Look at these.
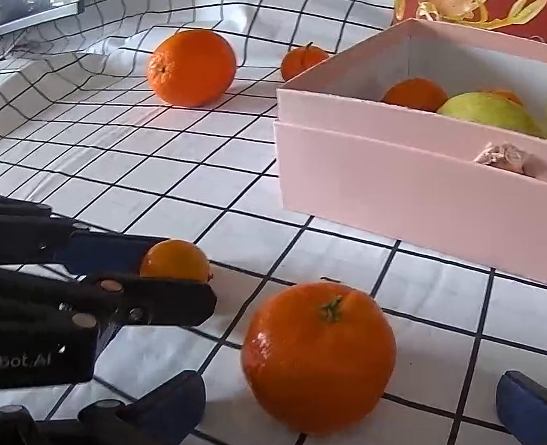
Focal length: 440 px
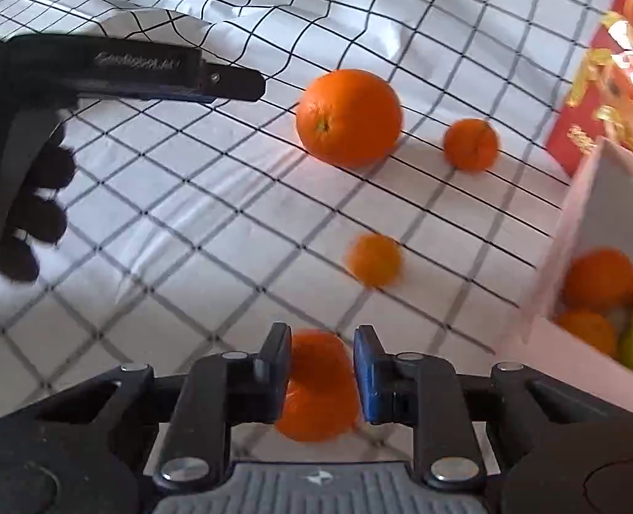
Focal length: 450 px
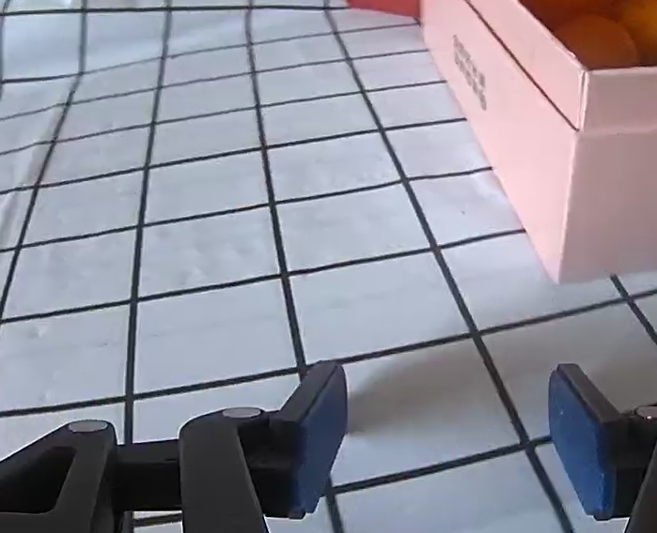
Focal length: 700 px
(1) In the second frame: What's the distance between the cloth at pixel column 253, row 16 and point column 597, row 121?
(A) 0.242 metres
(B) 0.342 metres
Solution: B
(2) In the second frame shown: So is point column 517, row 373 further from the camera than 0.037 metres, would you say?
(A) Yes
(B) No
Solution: A
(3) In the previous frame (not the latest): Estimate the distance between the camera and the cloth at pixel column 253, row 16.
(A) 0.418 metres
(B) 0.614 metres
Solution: A
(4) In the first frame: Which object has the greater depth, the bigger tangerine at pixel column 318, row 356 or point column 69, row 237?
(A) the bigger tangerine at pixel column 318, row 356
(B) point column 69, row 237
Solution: B
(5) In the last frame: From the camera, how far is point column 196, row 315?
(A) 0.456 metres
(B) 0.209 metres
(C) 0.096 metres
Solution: B
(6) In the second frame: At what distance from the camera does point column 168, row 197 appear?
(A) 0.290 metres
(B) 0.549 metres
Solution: A
